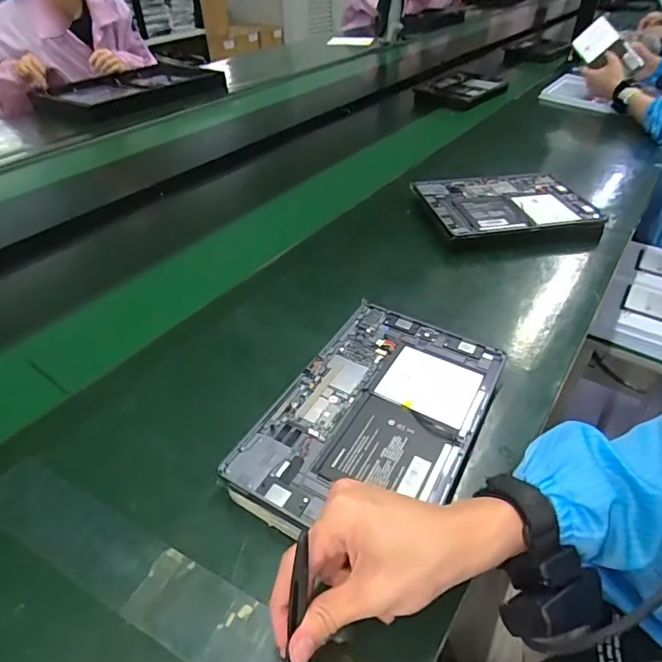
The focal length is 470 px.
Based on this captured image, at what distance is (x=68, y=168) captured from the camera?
1222 mm

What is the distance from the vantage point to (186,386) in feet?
1.594

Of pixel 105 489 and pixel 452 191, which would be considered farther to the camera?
pixel 452 191

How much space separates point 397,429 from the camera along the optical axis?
41.5cm

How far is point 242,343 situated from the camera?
0.540 meters

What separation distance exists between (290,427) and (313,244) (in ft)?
1.065

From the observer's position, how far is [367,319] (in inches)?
20.68

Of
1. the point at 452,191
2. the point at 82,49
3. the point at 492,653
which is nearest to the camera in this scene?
the point at 492,653

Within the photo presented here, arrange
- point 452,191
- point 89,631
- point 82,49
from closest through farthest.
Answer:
1. point 89,631
2. point 452,191
3. point 82,49

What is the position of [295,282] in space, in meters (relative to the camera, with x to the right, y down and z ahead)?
(-0.046, -0.064, 0.613)

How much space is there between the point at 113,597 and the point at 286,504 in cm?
13.1

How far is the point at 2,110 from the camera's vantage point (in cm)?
136.8

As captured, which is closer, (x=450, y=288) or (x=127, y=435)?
(x=127, y=435)

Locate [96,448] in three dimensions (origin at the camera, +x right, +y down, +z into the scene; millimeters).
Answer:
(-206, 103, 429)

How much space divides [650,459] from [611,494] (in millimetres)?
52

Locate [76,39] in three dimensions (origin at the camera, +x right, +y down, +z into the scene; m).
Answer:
(-0.760, -0.871, 1.416)

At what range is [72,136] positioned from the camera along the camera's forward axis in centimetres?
121.2

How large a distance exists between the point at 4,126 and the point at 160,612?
1.596m

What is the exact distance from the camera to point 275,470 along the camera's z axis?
385 millimetres

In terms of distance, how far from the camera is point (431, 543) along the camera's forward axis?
0.922 ft

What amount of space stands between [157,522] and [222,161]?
2.587ft

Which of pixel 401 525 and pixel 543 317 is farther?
pixel 543 317

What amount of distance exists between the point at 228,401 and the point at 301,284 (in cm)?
19.6
